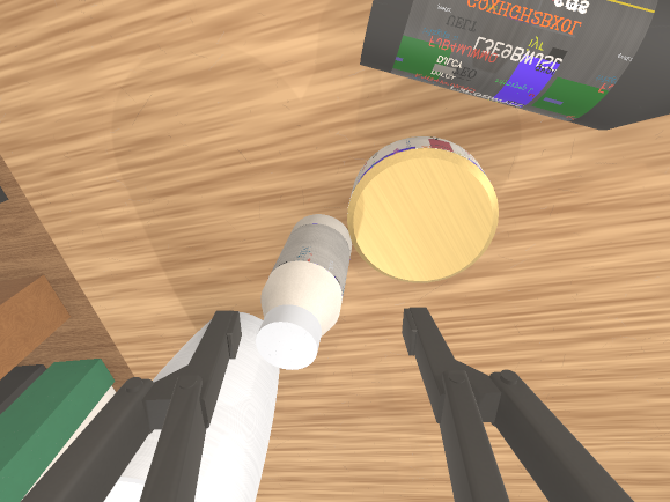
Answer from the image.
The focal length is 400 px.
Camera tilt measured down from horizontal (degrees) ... 60
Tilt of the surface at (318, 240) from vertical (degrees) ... 0
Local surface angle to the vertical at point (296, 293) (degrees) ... 24
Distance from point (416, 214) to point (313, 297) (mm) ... 76
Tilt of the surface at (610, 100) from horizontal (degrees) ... 34
